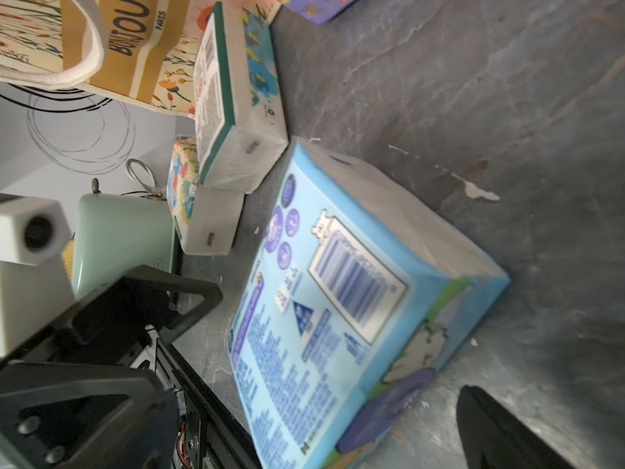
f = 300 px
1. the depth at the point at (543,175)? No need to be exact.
0.11 metres
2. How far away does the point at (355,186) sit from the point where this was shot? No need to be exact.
0.12 metres
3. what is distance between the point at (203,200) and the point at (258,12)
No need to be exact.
0.19 metres
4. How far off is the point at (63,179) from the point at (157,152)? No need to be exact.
0.20 metres
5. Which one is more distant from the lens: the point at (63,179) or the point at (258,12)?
The point at (63,179)
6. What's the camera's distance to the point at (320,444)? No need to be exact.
0.11 metres
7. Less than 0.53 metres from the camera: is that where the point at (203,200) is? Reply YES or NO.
YES
